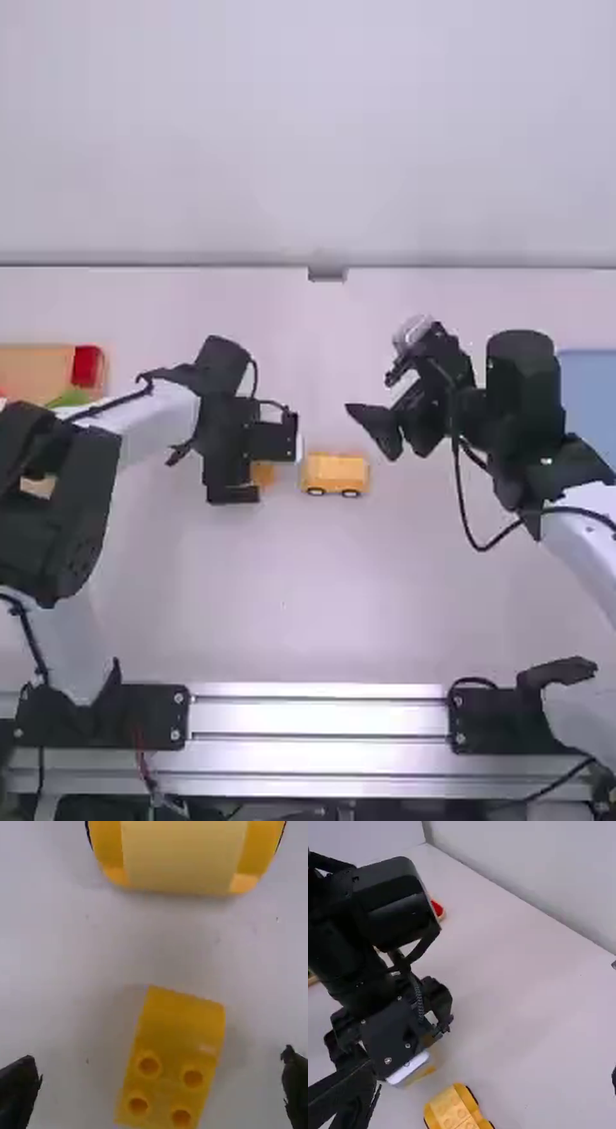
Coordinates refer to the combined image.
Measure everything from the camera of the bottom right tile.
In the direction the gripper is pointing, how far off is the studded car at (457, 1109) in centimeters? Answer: 11.1 cm
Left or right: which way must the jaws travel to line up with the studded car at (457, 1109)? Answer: left
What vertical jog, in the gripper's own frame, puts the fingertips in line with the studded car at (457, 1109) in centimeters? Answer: down 17.4 cm
